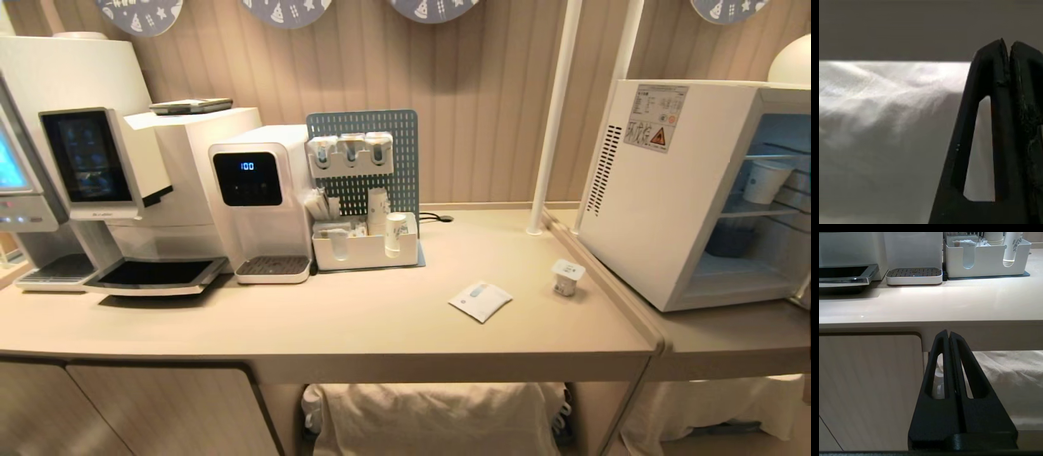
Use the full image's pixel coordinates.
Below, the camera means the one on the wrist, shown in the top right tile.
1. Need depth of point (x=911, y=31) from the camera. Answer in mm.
Approximately 518 millimetres
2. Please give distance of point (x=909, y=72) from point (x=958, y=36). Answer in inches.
Approximately 12 inches
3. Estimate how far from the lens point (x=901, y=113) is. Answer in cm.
Approximately 79 centimetres
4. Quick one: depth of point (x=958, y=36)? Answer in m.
Approximately 0.52 metres
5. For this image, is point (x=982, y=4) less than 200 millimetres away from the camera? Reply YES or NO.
NO
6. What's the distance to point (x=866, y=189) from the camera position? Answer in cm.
Approximately 86 centimetres
